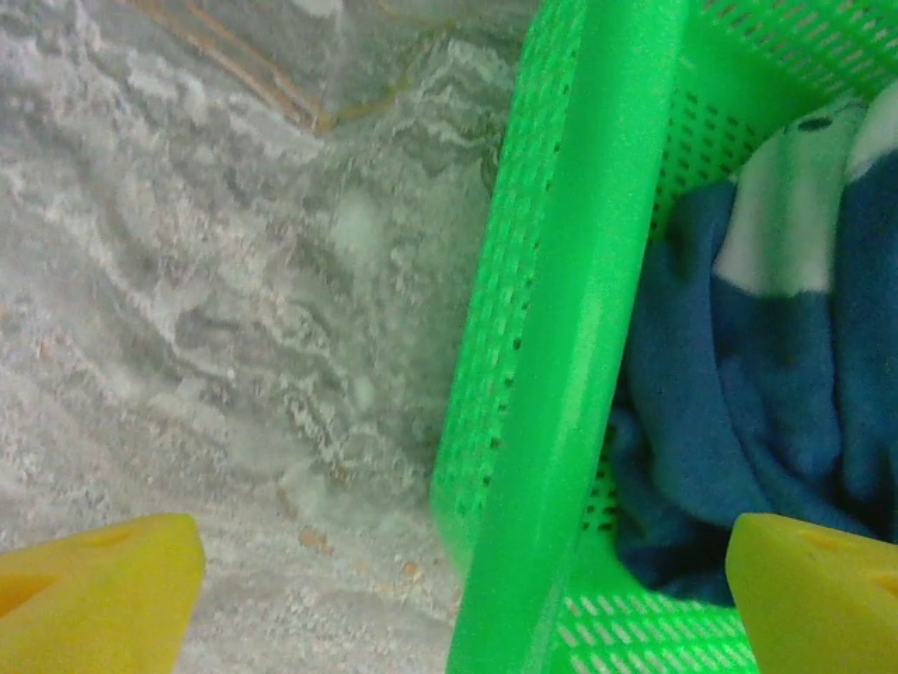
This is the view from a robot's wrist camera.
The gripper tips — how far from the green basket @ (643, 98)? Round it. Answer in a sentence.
It measures 3 inches.

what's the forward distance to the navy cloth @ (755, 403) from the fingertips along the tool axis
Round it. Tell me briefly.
Something like 3 inches.

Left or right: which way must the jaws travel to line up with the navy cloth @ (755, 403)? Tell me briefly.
right

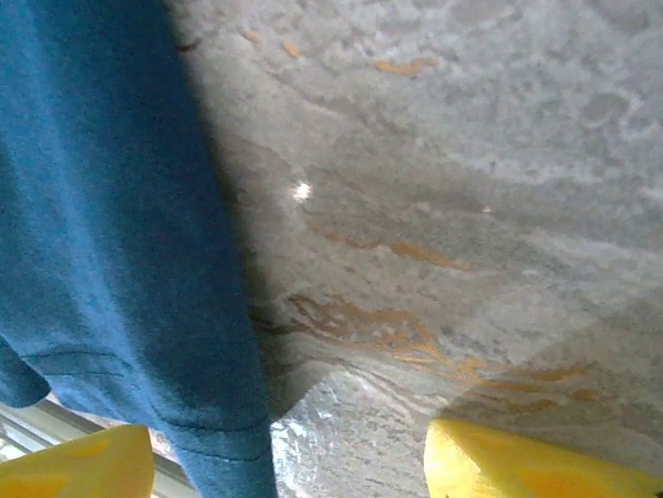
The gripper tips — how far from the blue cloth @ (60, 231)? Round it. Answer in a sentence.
It measures 3 inches.

